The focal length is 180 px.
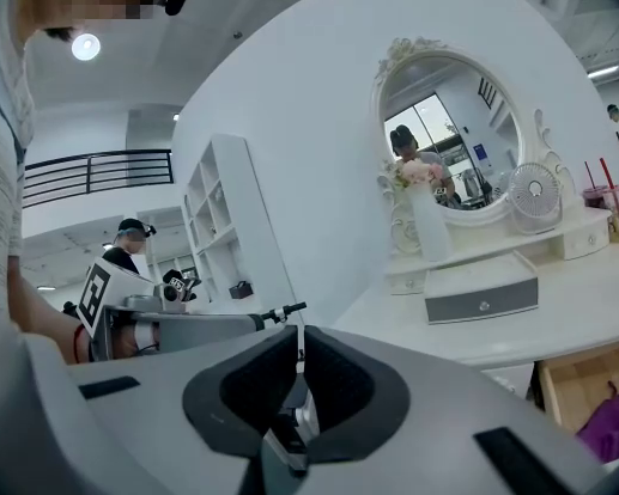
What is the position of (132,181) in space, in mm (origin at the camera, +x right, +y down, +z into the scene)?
(-3038, -1117, 2185)

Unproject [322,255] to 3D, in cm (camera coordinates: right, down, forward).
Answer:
(6.9, 4.1, 94.3)

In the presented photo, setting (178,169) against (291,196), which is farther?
(178,169)

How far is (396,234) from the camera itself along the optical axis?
649 millimetres

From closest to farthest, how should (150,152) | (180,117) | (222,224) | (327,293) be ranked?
(327,293), (222,224), (180,117), (150,152)

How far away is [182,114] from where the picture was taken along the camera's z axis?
1914mm

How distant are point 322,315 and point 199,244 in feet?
3.96

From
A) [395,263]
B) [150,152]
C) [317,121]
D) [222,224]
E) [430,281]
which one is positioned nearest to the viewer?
[430,281]

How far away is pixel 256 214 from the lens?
3.563 feet

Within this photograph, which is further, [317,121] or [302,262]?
[302,262]

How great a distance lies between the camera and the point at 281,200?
40.91 inches

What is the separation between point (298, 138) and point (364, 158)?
0.40 meters

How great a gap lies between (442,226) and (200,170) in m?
1.46

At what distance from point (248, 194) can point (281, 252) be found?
431mm

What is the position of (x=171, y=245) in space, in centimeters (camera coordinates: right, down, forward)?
(-298.7, -1.0, 332.9)

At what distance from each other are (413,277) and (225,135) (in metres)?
1.33

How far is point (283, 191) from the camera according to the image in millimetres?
1020

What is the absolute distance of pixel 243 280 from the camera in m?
1.54

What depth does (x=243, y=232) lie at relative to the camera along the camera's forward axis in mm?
1002

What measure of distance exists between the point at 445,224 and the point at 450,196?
9.4cm

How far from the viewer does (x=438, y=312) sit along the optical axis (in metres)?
0.34

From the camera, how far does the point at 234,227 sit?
0.99 m

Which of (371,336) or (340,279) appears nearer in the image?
(371,336)
